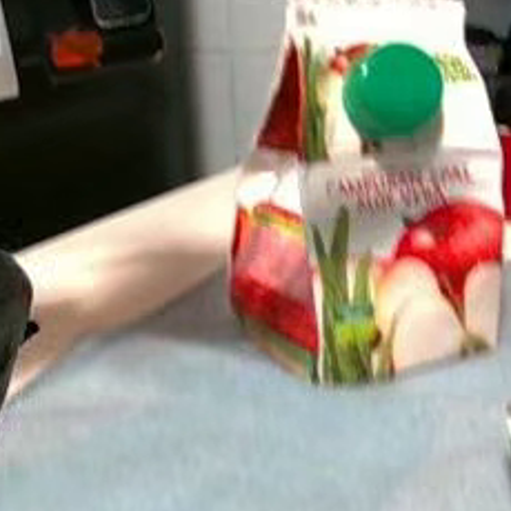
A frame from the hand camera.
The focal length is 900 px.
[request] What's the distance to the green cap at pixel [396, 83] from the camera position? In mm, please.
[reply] 270 mm
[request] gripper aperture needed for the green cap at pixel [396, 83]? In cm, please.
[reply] 3.0 cm
